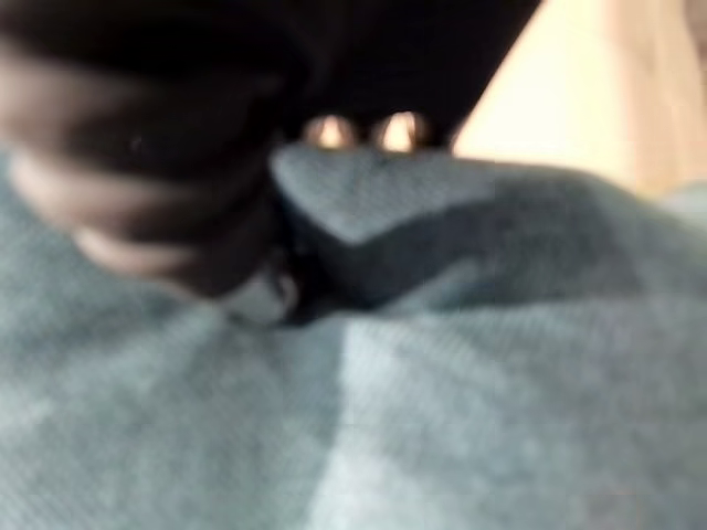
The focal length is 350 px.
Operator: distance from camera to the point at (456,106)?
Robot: 8.2cm.
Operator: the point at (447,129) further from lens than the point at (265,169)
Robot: Yes.
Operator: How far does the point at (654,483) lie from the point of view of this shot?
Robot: 7.0cm.
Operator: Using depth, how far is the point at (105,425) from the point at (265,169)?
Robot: 6.3cm.
